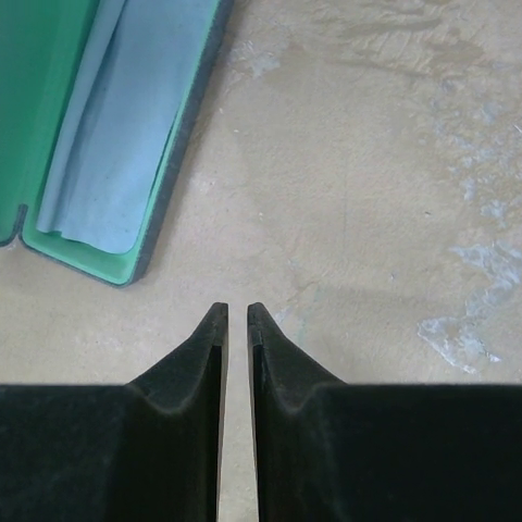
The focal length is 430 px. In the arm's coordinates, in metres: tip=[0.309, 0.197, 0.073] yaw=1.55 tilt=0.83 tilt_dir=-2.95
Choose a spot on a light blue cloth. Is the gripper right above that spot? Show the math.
Light blue cloth: at (145, 44)
Going straight down, the gripper lands at: (267, 289)
Gap right in the image ~ -0.054 m
Gap up in the image ~ 0.114 m
Image right, in the arm's axes = (cos(yaw), sin(yaw)) = (cos(1.55), sin(1.55)) = (0.021, 1.000)
Image up, in the arm's axes = (-sin(yaw), cos(yaw)) = (-1.000, 0.021)
Move = gap right * image right + gap up * image up = -0.054 * (0.021, 1.000) + 0.114 * (-1.000, 0.021) = (-0.115, -0.052) m
Goal = tip + move = (0.309, 0.197) + (-0.115, -0.052) = (0.194, 0.145) m
Length of the move = sqrt((-0.115)**2 + (-0.052)**2) = 0.126 m
Lined up (within 0.02 m)? 0.126 >= 0.02, so no
